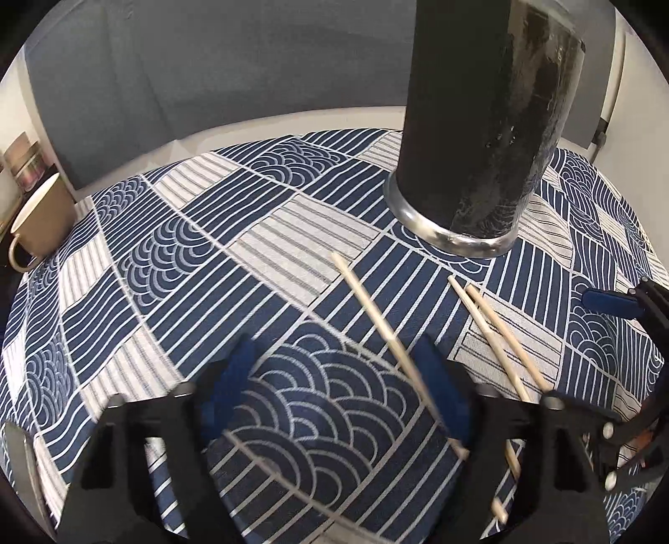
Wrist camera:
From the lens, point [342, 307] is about 13.7 cm away.
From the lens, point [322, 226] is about 17.3 cm away.
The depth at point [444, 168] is 13.2 cm.
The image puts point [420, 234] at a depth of 16.7 cm.
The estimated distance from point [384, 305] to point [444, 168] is 8.7 cm.
